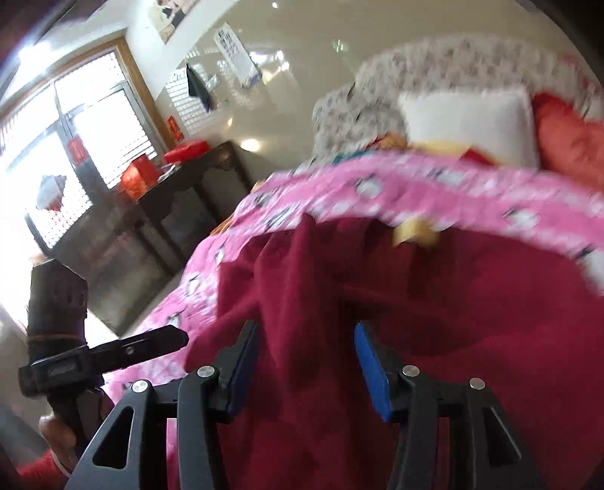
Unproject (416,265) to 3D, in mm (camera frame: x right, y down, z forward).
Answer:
(78, -2, 147)

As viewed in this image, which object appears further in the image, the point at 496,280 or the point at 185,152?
the point at 185,152

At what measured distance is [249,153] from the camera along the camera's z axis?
1523 mm

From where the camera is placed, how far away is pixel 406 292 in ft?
0.47

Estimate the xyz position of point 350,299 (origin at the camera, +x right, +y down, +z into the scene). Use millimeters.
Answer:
(32, 22, 154)

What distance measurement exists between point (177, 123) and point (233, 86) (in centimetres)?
92.0

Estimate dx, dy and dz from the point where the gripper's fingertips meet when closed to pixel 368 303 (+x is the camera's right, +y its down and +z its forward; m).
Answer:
(0.041, -0.013, 0.018)

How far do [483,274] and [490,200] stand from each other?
15.6 centimetres

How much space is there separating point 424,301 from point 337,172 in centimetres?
25.9

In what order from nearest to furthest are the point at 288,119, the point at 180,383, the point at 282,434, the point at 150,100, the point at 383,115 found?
the point at 180,383 < the point at 282,434 < the point at 383,115 < the point at 288,119 < the point at 150,100

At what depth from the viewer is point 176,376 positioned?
23.4 centimetres

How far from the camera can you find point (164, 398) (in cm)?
6.2

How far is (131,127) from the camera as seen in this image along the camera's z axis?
4.972 ft

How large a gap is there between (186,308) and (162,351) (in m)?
0.20

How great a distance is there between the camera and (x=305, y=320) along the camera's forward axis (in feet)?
0.47

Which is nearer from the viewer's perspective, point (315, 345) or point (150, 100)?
point (315, 345)

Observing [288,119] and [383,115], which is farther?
[288,119]

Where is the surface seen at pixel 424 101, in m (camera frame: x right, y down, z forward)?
(0.344, -0.472, 0.472)

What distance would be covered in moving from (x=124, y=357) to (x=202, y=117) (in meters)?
2.01

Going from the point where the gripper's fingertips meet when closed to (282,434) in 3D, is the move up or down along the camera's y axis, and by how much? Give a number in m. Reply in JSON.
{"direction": "down", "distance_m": 0.091}

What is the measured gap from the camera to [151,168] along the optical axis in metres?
1.37

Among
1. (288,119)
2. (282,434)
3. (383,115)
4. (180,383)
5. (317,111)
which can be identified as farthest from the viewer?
(288,119)

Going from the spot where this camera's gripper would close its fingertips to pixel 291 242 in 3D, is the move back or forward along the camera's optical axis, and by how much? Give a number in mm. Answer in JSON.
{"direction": "forward", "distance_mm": 76}

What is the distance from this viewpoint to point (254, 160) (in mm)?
1546

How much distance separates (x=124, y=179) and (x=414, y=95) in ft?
6.60

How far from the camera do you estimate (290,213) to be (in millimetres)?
301

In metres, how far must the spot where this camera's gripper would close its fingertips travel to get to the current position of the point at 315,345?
0.02
